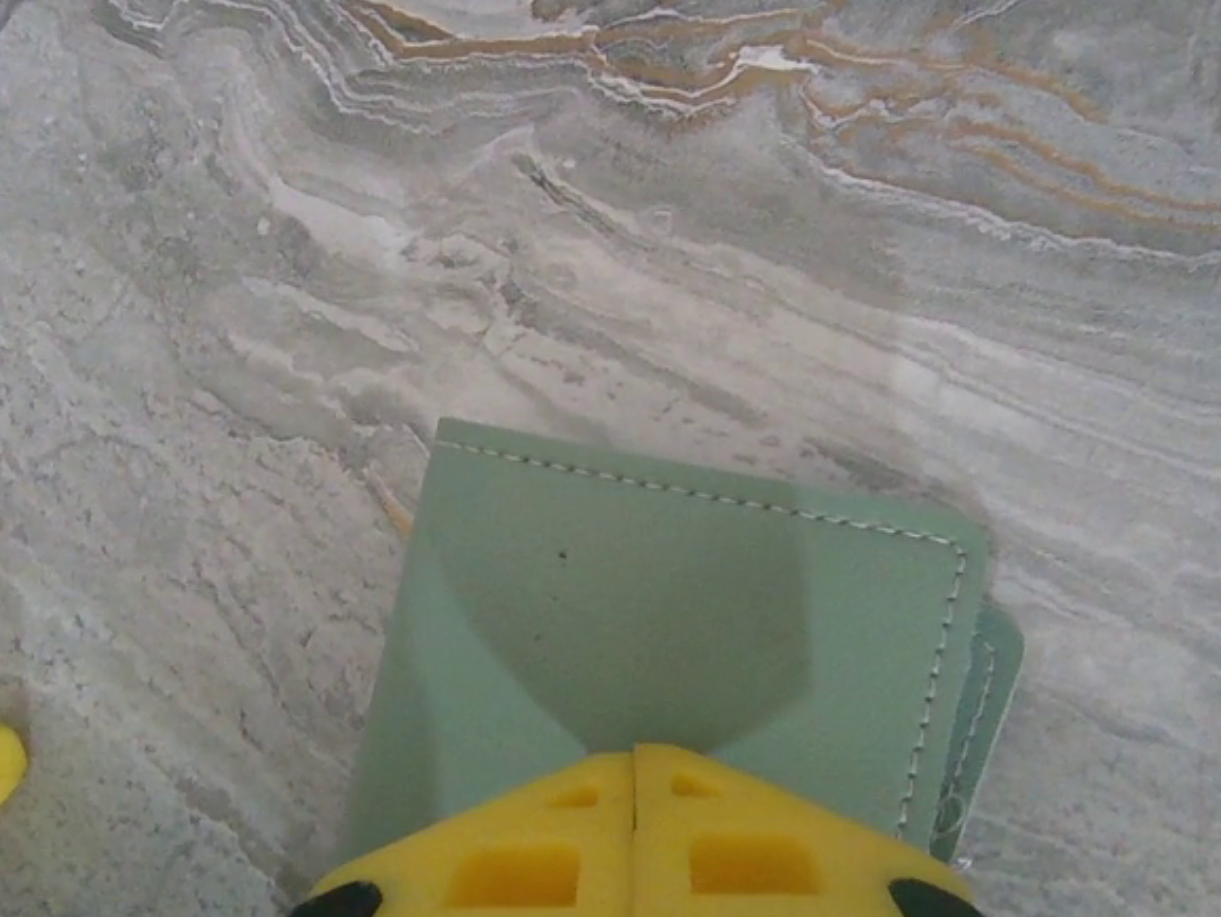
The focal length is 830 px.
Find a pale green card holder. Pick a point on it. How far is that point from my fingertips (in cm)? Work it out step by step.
Where the fingertips would meet: pixel (633, 793), depth ~ 9.3 cm
Pale green card holder: pixel (600, 596), depth ~ 10.0 cm
Ahead = object depth - fingertip depth = 10.0 - 9.3 = 0.7 cm
Right of the fingertips ~ -0.4 cm
Down from the fingertips ~ -2.1 cm
Total distance = sqrt(ahead**2 + right**2 + down**2) = sqrt(0.7**2 + (-0.4)**2 + (-2.1)**2) = 2.2 cm
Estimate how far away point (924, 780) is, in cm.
9.0
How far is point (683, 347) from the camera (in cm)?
11.8
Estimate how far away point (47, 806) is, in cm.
14.1
